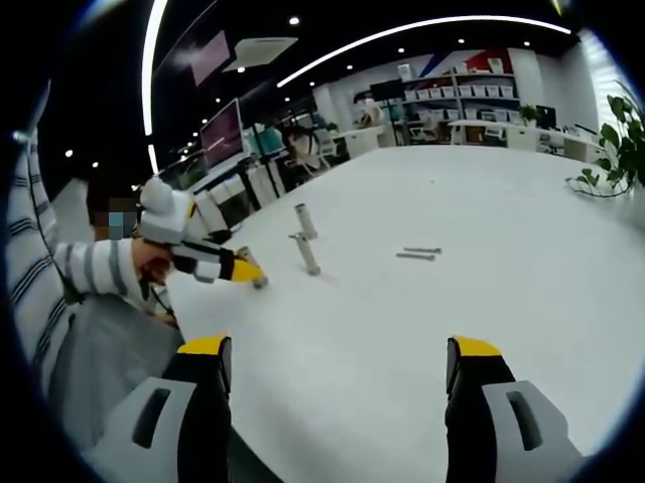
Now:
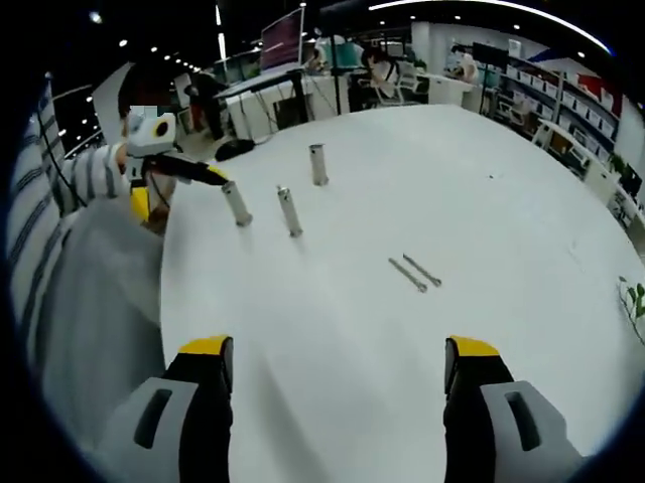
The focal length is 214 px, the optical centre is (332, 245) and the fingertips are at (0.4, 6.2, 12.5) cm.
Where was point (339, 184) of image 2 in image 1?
[327, 232]
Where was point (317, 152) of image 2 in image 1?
[303, 210]
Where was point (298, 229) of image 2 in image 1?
[317, 267]
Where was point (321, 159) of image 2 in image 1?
[308, 215]
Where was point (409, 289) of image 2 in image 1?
[420, 264]
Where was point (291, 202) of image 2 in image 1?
[308, 243]
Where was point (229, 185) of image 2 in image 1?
[245, 254]
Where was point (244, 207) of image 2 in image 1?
[261, 271]
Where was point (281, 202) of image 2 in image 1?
[299, 245]
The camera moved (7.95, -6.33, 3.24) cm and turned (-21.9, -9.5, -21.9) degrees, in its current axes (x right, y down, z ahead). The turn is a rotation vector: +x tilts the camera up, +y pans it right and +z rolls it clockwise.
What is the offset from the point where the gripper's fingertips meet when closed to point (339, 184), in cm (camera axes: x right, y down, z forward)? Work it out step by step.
Match in image 1: (327, 232)
Lens distortion: small
Without the rotation = (327, 232) rotated by (21.9, 9.5, 21.9) degrees = (386, 151)
Parallax in x = 386 - 339 = 47 px
Pixels from centre = 386 - 332 = 54 px
Depth = (focal length · move right - pixels from centre · move ahead) / parallax = (214 · 7.95 - 54 · 3.24) / 47 = (1701.3 - 174.96) / 47 = 1526.34 / 47 = 32.5 cm
Right of the camera ≈ 1.0 cm
Down from the camera ≈ -9.6 cm
Offset = (right, down, depth) - fingertips = (1.0, -9.6, 32.5) - (0.4, 6.2, 12.5) = (0.6, -15.8, 20.0) cm
Between the fingers? no
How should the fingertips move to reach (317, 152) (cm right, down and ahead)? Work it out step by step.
Match in image 1: (303, 210)
Lens distortion: small
Without the rotation = (303, 210) rotated by (21.9, 9.5, 21.9) degrees = (371, 115)
Parallax in x = 371 - 317 = 54 px
Pixels from centre = 371 - 332 = 39 px
Depth = (focal length · move right - pixels from centre · move ahead) / parallax = (214 · 7.95 - 39 · 3.24) / 54 = (1701.3 - 126.36) / 54 = 1574.94 / 54 = 29.2 cm
Right of the camera ≈ -2.2 cm
Down from the camera ≈ -13.7 cm
Offset = (right, down, depth) - fingertips = (-2.2, -13.7, 29.2) - (0.4, 6.2, 12.5) = (-2.6, -19.9, 16.7) cm
Between the fingers? no
